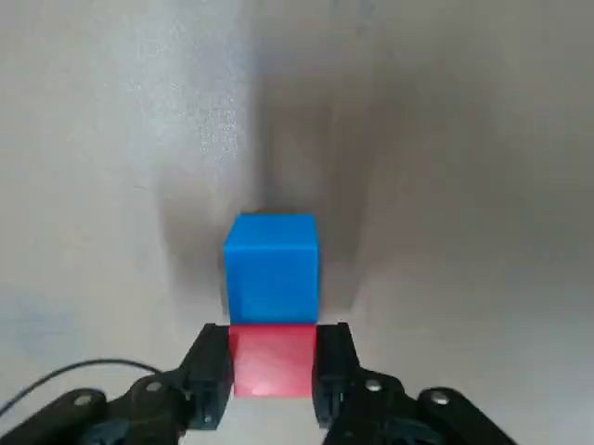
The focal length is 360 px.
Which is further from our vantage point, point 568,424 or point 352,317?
point 568,424

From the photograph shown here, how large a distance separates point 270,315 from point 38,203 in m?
0.117

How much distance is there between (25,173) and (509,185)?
0.217 metres

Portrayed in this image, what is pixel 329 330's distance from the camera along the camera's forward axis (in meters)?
0.136

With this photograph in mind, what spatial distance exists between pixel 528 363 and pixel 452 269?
0.085 metres

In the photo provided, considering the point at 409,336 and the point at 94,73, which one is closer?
the point at 94,73

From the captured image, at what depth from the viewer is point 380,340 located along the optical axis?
0.197 m

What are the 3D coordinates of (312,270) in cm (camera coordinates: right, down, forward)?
(0.4, 1.6, 13.0)

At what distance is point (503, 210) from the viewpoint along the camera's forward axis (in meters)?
0.171

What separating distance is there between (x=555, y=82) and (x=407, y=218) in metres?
0.082

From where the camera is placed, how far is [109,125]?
0.486 feet

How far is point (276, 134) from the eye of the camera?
15.3 cm

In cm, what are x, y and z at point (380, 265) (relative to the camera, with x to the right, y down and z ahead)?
(4.0, 2.0, 17.9)

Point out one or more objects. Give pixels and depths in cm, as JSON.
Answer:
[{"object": "red cube", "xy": [274, 362], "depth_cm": 13.2}, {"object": "blue cube", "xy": [271, 271], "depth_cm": 13.0}]

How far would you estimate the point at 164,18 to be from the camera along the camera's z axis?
5.29 inches

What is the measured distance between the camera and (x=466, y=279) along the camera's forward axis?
184mm

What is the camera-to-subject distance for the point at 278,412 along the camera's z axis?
0.214m

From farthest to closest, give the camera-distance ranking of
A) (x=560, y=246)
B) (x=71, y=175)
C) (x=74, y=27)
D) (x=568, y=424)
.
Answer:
(x=568, y=424), (x=560, y=246), (x=71, y=175), (x=74, y=27)
